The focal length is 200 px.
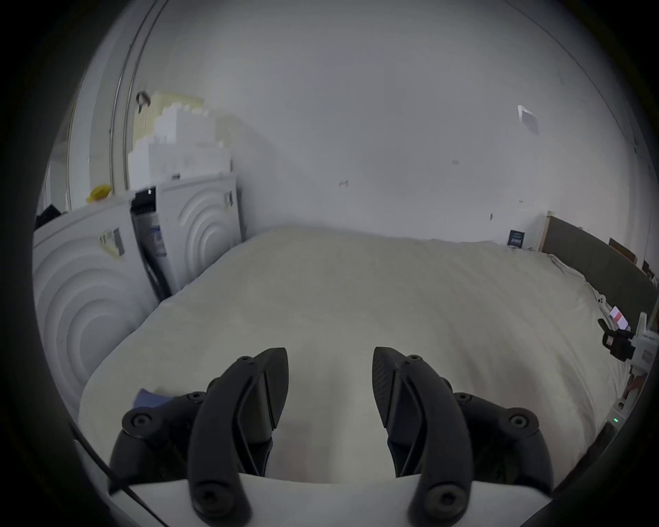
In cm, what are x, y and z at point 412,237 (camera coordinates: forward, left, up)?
(108.1, -48.6, 16.0)

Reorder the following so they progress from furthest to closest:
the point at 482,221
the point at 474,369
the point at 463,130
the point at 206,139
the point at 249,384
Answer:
the point at 482,221
the point at 463,130
the point at 206,139
the point at 474,369
the point at 249,384

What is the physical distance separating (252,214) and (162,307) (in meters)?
0.84

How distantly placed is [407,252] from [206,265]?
891mm

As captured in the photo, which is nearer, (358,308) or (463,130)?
(358,308)

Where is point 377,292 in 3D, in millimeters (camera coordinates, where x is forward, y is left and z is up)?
(516, -129, -76)

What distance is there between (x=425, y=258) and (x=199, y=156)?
1087 millimetres

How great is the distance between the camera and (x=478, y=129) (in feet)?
2.42

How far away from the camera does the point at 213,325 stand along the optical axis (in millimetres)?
381

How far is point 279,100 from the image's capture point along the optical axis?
0.81 metres

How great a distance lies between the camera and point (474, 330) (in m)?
0.37

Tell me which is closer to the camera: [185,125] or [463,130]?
[185,125]

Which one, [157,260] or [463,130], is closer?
[157,260]

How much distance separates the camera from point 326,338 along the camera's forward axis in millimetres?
373

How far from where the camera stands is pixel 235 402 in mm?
55

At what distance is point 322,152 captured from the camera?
0.94 m

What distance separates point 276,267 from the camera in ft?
2.07

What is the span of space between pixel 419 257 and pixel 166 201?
973mm

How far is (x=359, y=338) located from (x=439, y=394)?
33.0cm

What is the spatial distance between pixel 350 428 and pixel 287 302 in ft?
1.06

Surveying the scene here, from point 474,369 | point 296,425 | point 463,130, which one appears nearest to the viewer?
point 296,425

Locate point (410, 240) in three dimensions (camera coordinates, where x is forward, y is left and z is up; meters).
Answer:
(0.942, -0.411, 0.123)

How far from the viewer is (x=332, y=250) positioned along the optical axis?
0.77 meters
